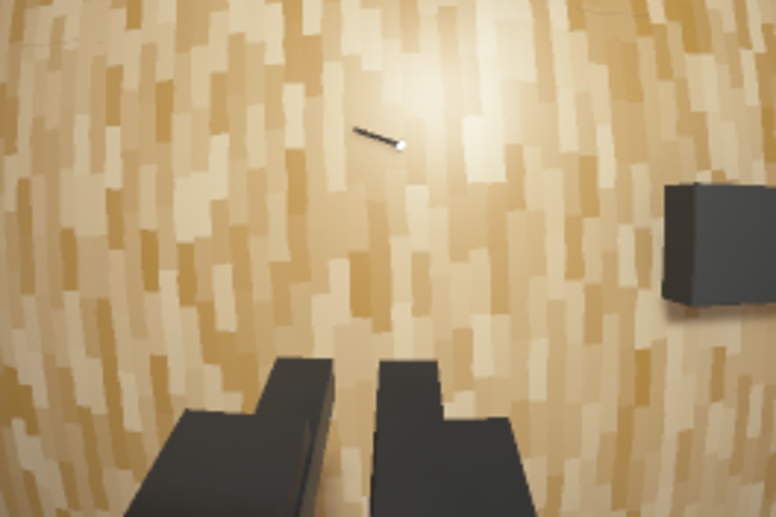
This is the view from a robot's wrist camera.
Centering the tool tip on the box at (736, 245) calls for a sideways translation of 0.209 meters to the right.
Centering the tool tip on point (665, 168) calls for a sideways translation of 0.181 meters to the right.
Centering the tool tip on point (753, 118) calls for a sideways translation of 0.254 meters to the right.
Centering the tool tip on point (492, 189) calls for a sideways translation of 0.065 meters to the right.
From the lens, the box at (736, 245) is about 0.311 meters away.
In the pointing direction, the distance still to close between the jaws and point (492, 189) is 0.217 meters.
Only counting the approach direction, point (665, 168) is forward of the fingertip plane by 0.224 meters.
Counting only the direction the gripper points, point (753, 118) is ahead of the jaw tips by 0.235 meters.
